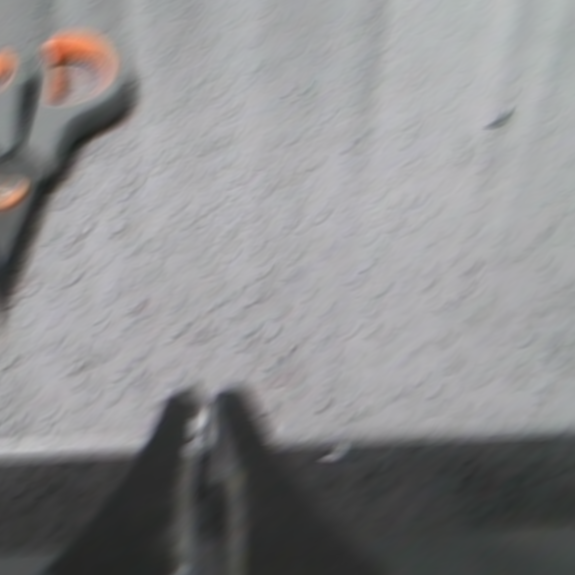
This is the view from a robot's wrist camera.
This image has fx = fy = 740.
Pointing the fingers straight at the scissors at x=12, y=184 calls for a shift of 2 in left and 0 in up.
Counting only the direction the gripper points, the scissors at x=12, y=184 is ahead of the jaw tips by 5 in.
